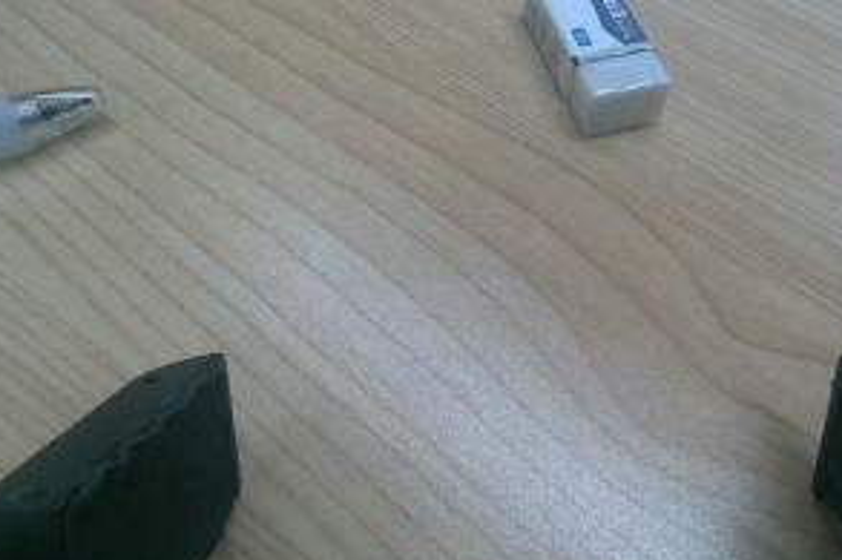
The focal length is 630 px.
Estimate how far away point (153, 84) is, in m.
0.14
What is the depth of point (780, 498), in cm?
9.7
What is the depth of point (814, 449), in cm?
10.1
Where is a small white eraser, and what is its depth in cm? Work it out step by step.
Location: (613, 78)
Opposite edges: (556, 78), (644, 35)
Size in the image = sqrt((644 - 556)^2 + (78 - 35)^2) = 98 px
Actual size ≈ 1.9 cm
Distance from the camera = focal length * actual size / size in the image = 630 * 1.9 / 98 = 12.2 cm
